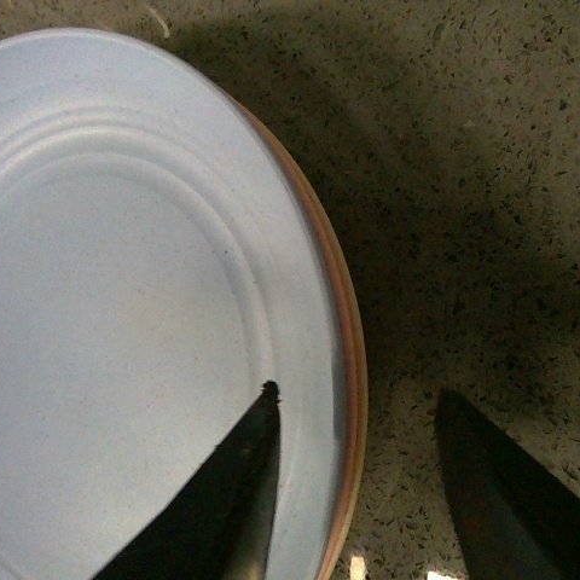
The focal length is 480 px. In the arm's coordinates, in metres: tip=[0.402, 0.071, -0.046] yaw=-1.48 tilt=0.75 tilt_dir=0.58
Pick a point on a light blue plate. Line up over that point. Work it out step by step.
Light blue plate: at (106, 314)
Going straight down, the gripper lands at: (376, 396)
Error right in the image ≈ -0.096 m
Error up in the image ≈ 0.022 m
Image right, in the arm's axes = (cos(yaw), sin(yaw)) = (cos(-1.48), sin(-1.48)) = (0.091, -0.996)
Image up, in the arm's axes = (-sin(yaw), cos(yaw)) = (0.996, 0.091)
Move = error right × image right + error up × image up = -0.096 × (0.091, -0.996) + 0.022 × (0.996, 0.091) = (0.013, 0.098) m
New position = tip + move = (0.402, 0.071) + (0.013, 0.098) = (0.415, 0.169) m
Length of the move = √(0.013² + 0.098²) = 0.099 m
Lined up to begin with (within 0.02 m)? 0.099 ≥ 0.02, so no
